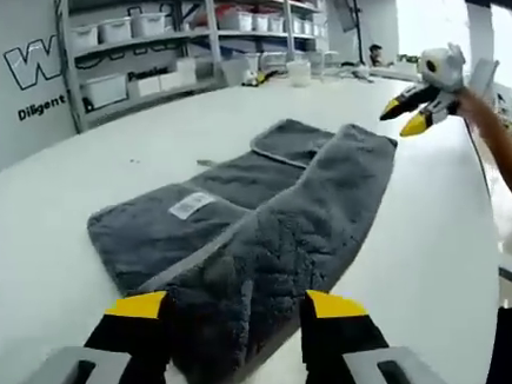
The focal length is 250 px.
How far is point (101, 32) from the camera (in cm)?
173.9
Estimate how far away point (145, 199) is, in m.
0.314
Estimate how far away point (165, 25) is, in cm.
257.2
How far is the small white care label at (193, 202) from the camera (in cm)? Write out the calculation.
True size ≈ 4.9 cm
Edge pixels: (173, 214), (208, 194)
Size in the image = √((208 − 173)² + (214 − 194)²) = 40 px
Distance = focal length × true size ÷ size in the image = 250 × 4.9 ÷ 40 = 30.6 cm
